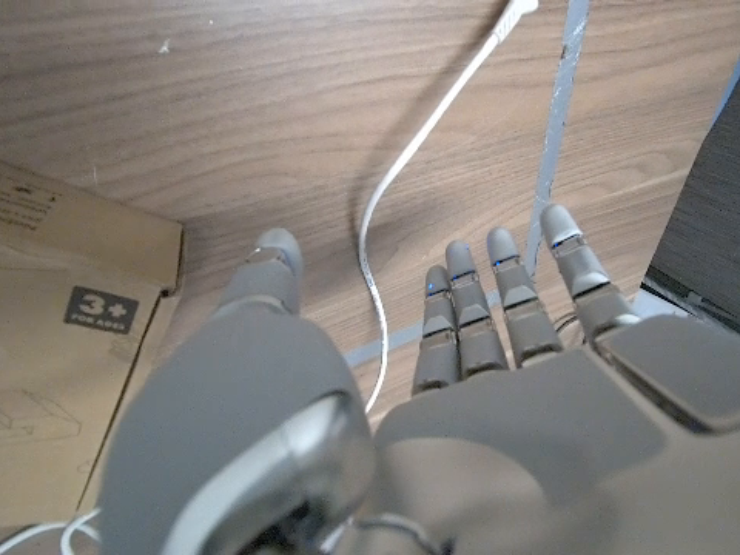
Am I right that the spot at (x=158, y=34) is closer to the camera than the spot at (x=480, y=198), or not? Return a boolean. True
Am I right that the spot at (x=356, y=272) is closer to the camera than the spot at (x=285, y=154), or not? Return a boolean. False
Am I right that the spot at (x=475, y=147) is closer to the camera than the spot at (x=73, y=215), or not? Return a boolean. False
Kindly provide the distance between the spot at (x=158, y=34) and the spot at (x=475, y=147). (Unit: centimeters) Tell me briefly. A string stretched from the spot at (x=158, y=34) to the spot at (x=475, y=147) would measure 18.3 centimetres.
